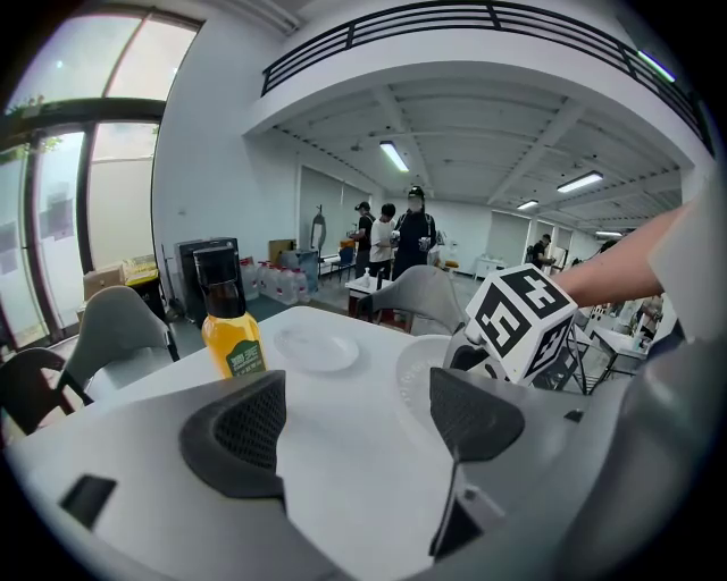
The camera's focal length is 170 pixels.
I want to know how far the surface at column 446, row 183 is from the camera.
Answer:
approx. 182.0 in
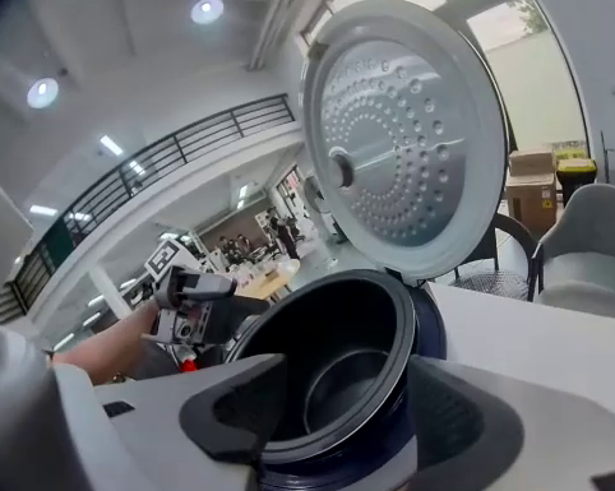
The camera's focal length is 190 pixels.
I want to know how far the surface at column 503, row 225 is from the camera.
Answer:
approx. 27.4 in
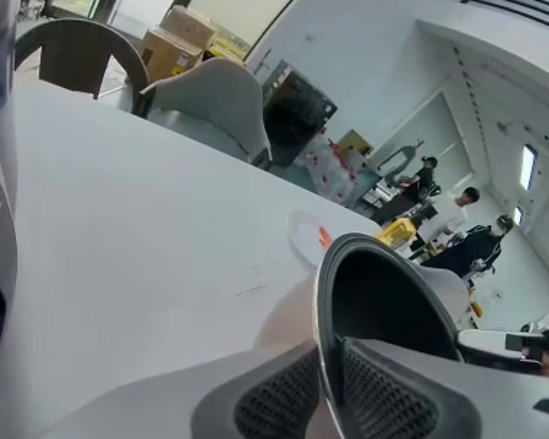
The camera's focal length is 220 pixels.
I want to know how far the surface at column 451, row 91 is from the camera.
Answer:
approx. 113.5 in
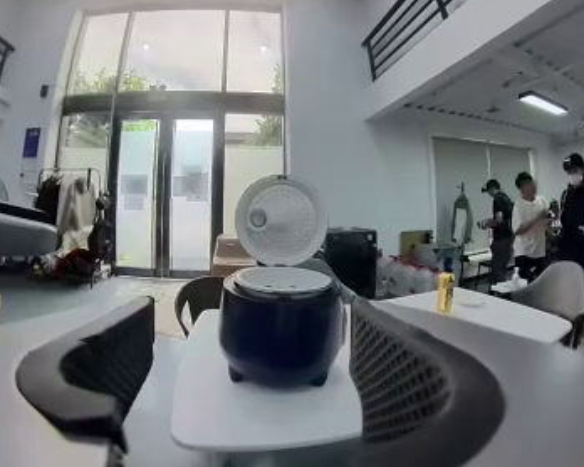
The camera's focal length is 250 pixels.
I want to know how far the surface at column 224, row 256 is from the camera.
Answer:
approx. 134.2 in
